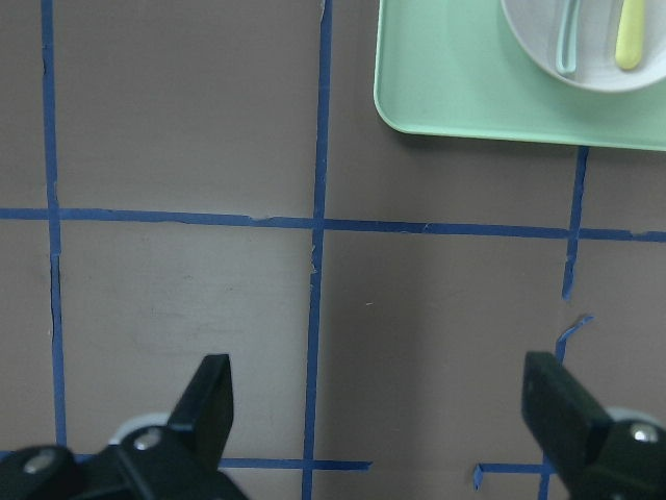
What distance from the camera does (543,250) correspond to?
1.506 feet

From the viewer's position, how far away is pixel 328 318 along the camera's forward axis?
462mm

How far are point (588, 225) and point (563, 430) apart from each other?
1.277 ft

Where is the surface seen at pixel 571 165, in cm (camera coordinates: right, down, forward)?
(21.3, -7.7, 44.9)

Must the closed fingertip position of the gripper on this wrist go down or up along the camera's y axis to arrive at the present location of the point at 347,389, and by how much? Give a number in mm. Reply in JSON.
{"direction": "down", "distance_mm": 98}

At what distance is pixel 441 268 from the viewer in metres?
0.459

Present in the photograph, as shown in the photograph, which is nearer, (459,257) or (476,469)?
(459,257)

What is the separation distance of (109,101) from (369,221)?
25.5 cm

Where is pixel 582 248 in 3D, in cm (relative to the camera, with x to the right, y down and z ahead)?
(22.8, 0.0, 46.0)

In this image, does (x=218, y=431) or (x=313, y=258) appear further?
(x=313, y=258)

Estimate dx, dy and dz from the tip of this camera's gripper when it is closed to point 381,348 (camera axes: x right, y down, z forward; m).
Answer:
(0.027, 0.058, 0.308)

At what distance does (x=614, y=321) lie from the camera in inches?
18.52

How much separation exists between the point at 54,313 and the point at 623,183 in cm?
54.5

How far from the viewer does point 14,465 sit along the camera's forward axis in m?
0.091

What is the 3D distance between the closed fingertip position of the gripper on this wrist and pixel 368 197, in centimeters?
30.1

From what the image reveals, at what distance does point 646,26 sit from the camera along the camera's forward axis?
431mm

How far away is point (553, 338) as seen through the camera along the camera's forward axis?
1.546 ft

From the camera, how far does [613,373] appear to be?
18.81 inches

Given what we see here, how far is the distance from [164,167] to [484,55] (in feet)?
0.993

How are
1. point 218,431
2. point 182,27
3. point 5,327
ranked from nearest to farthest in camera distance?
point 218,431 → point 182,27 → point 5,327

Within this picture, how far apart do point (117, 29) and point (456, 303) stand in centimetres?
39.1

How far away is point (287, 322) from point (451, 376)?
0.167 m

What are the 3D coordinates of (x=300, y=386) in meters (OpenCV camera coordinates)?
(-0.040, 0.134, 0.471)

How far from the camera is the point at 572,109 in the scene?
441mm

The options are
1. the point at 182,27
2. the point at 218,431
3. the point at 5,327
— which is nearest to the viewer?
the point at 218,431

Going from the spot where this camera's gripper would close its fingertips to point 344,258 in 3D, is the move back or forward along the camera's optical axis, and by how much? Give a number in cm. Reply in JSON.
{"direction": "forward", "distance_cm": 29.5}

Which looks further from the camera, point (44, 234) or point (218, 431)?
point (44, 234)
